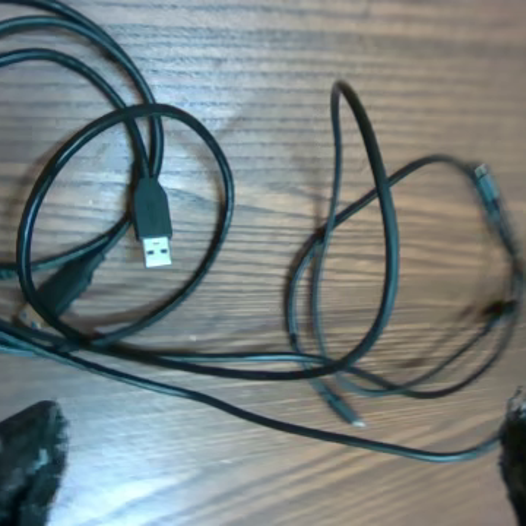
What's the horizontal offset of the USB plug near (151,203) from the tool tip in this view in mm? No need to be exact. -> 66 millimetres left, more or less.
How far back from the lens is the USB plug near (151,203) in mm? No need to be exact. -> It's about 225 millimetres away.
